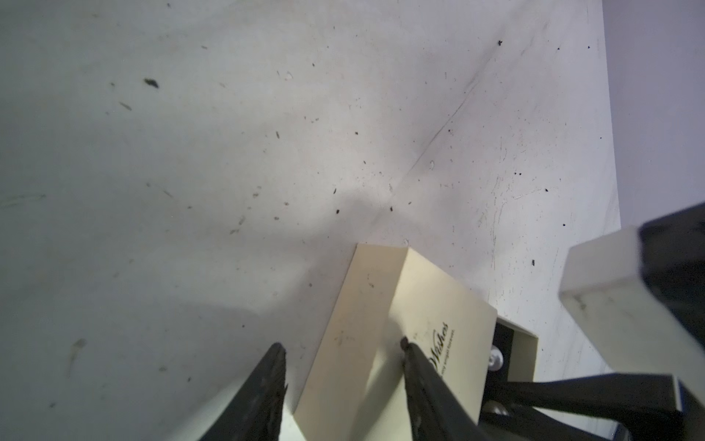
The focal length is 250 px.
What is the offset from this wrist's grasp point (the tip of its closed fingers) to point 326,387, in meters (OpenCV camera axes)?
(-0.008, 0.014, 0.005)

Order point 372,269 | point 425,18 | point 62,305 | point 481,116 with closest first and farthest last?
point 62,305 → point 372,269 → point 425,18 → point 481,116

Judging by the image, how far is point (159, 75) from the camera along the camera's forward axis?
8.5 cm

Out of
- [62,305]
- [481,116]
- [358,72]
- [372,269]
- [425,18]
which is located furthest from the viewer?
[481,116]

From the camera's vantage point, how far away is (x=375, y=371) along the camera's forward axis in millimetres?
88

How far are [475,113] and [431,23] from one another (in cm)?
6.9

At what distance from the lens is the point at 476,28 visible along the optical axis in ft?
0.66

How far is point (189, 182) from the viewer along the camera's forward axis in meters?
0.09

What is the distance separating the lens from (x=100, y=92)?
0.08 m

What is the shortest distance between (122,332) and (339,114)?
0.12 m

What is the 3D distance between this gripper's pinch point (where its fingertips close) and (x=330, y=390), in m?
0.01

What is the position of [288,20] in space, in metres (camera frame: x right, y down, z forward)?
(-0.026, -0.083, 0.111)

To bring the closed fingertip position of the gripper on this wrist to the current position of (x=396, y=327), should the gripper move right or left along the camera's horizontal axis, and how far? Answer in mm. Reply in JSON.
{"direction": "right", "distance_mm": 19}

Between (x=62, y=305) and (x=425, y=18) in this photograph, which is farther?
(x=425, y=18)

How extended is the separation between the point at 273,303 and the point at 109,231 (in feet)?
0.19

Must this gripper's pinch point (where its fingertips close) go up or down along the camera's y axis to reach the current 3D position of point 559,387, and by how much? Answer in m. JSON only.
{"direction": "down", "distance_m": 0.031}

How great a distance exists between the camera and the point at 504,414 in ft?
0.48

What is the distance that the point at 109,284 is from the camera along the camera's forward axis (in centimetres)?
7.7

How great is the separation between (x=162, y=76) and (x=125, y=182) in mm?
36

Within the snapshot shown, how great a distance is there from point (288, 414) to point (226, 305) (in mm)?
54

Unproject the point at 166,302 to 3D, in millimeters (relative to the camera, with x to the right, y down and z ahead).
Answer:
(-62, 27, 85)

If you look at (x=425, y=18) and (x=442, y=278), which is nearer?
(x=442, y=278)

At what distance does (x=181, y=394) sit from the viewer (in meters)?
0.09

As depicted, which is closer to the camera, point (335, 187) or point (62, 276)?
point (62, 276)

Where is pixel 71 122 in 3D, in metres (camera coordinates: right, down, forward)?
(-0.082, -0.026, 0.073)

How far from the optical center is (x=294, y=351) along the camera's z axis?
0.359 ft

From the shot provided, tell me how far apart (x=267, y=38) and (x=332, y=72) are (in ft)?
0.10
